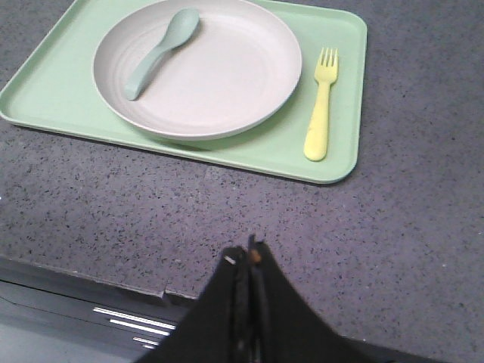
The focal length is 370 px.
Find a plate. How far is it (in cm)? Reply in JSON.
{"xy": [219, 85], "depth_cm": 41.3}
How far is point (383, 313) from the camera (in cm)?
29.1
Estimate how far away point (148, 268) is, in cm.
30.9
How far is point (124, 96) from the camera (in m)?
0.397
